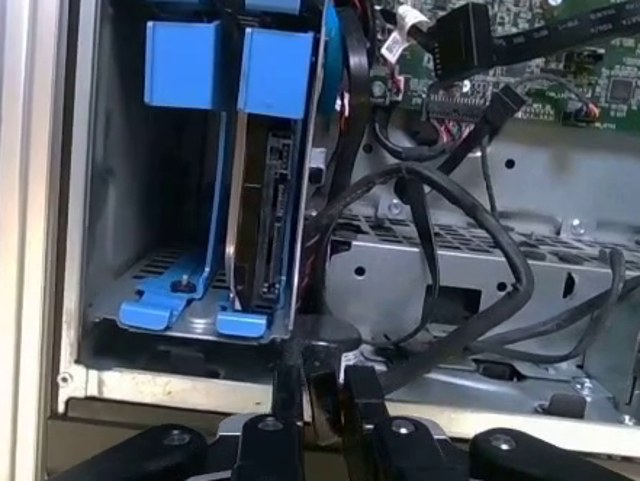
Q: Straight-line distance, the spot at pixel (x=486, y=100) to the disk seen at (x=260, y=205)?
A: 175 millimeters
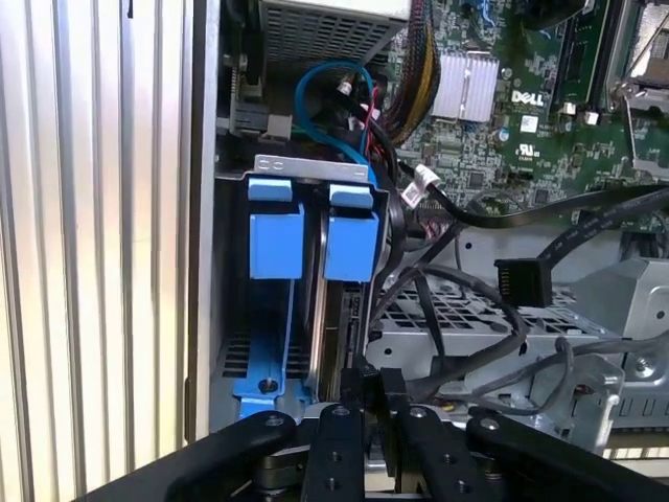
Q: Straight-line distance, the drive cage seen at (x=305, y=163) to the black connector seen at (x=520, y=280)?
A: 86 millimeters
